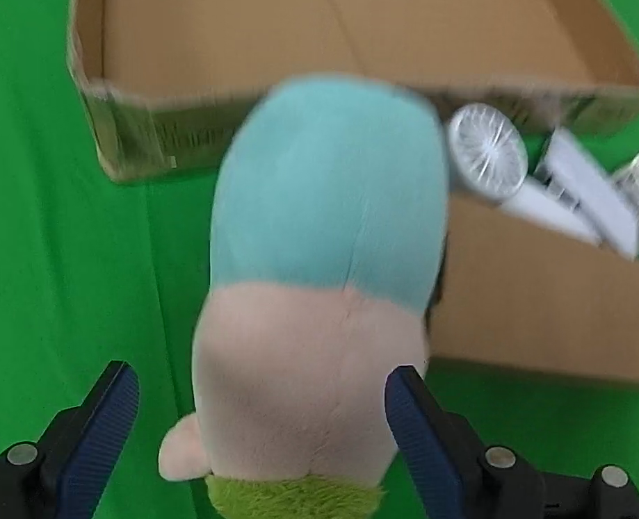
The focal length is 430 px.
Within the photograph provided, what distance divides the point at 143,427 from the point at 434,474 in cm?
19.0

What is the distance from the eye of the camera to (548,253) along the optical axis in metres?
0.207

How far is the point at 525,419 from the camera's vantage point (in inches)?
10.08

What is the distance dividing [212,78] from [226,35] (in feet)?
0.135

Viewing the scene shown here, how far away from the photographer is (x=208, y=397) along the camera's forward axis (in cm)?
13.3

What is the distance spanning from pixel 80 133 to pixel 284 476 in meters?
0.243

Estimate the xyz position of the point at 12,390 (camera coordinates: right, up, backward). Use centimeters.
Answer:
(-18.2, -8.3, -20.2)

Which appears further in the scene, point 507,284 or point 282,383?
point 507,284

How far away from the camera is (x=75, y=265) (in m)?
0.226

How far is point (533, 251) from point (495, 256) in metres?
0.026

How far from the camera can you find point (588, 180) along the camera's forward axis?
0.888ft

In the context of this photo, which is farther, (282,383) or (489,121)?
(489,121)

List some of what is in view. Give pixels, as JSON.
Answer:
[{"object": "plush toy", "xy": [320, 301]}]

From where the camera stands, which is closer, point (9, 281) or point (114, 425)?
point (114, 425)

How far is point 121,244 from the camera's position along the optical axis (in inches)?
9.24

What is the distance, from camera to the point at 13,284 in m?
0.216

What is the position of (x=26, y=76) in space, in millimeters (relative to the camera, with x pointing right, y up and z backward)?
(-217, 139, -245)

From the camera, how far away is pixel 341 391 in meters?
0.130
